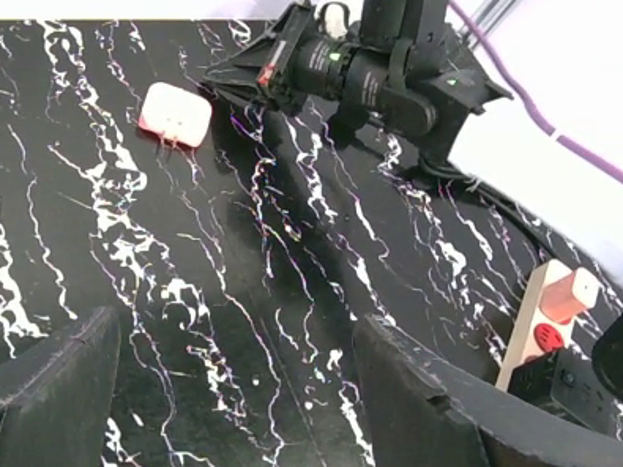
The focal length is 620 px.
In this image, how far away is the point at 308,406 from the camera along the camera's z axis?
50.6cm

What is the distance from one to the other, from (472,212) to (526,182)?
0.245m

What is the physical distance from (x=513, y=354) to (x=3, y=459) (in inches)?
23.76

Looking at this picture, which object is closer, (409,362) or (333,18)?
(409,362)

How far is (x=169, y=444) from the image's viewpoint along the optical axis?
0.437m

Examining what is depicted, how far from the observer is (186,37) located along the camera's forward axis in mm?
676

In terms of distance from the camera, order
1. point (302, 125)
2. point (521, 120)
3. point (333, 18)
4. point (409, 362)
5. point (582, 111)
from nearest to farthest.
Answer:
point (409, 362)
point (521, 120)
point (333, 18)
point (302, 125)
point (582, 111)

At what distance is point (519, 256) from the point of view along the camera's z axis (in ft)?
2.396

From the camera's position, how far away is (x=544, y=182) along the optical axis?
0.481 metres

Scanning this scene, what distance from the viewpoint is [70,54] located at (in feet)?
1.931

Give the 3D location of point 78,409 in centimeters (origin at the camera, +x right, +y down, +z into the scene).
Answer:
(-4.4, 3.3, 11.1)

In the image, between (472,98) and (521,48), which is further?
(521,48)

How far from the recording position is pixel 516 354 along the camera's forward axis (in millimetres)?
618

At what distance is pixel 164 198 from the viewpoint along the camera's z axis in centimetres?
55.0

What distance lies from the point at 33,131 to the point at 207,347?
246 millimetres

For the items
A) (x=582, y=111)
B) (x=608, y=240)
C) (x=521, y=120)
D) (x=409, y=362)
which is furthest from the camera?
(x=582, y=111)

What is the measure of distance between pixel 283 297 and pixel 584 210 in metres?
0.249

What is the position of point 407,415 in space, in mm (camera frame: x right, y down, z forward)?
(17, 32, 108)

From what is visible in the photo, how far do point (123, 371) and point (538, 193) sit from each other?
0.342 metres

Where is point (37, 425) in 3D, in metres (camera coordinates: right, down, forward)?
(-0.041, 0.029, 0.088)

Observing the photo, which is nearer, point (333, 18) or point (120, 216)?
point (120, 216)

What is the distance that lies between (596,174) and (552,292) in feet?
0.705

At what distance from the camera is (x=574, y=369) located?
53.6 cm
